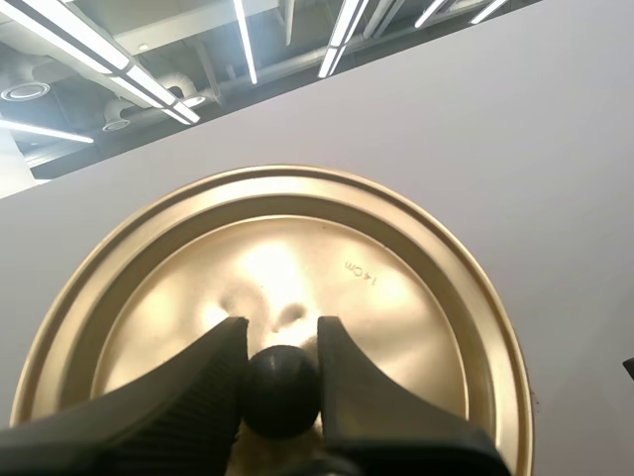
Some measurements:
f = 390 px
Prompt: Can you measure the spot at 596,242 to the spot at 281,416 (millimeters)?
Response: About 524 mm.

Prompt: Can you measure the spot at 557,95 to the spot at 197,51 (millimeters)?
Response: About 3705 mm.

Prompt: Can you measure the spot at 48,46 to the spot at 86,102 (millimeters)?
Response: About 716 mm.

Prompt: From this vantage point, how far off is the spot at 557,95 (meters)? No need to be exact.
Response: About 0.46 m.

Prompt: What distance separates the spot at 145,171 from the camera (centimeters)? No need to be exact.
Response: About 42 cm.

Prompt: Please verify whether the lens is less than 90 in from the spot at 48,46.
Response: No.

